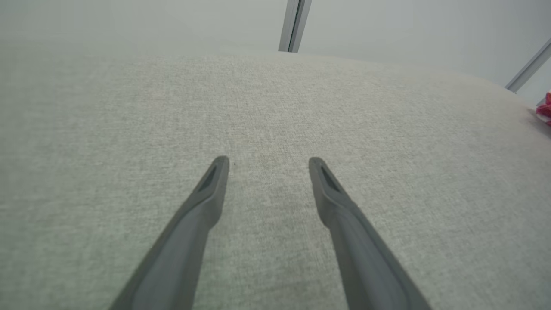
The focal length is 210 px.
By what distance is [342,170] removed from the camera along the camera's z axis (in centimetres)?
14.2

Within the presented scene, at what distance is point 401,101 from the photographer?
0.23 meters

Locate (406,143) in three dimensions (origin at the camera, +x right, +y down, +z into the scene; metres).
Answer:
(0.109, -0.004, 0.174)

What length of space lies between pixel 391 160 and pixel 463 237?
0.06m

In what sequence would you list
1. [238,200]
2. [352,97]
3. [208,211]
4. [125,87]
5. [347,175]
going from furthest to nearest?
[352,97]
[125,87]
[347,175]
[238,200]
[208,211]

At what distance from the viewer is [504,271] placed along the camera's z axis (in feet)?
0.37

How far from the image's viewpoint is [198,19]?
1.651 ft

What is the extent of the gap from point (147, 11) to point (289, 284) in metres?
0.61

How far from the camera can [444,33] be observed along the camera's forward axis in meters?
0.67

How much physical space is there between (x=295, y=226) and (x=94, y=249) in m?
0.09

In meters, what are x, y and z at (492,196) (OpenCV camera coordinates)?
(0.160, 0.036, 0.149)

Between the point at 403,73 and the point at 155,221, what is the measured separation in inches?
13.18

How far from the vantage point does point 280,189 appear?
124 mm

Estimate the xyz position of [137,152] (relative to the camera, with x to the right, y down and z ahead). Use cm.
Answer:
(-8.3, 0.3, 12.6)

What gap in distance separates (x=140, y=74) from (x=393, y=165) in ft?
0.76

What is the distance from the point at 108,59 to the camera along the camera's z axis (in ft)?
0.69

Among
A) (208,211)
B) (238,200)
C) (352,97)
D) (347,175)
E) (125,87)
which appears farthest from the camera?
(352,97)

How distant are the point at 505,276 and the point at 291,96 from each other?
0.19 metres

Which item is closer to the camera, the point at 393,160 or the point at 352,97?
the point at 393,160

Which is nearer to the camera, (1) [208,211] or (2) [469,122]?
(1) [208,211]

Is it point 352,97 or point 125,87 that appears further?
point 352,97

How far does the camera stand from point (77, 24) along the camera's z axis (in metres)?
0.45

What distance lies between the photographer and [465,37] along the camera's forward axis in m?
0.70
